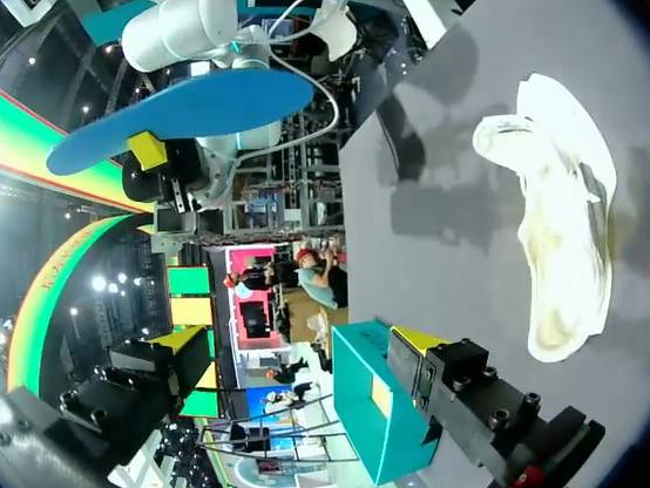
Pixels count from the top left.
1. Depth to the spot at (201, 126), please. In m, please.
Around 0.176 m.
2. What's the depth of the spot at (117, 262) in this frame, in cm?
Approximately 426.3 cm.
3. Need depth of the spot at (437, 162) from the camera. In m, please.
That's 0.423 m.
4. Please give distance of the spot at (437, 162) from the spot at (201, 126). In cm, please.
Just about 40.7 cm.
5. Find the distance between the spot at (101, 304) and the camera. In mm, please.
It's roughly 3544 mm from the lens.
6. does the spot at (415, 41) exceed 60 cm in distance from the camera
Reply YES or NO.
YES
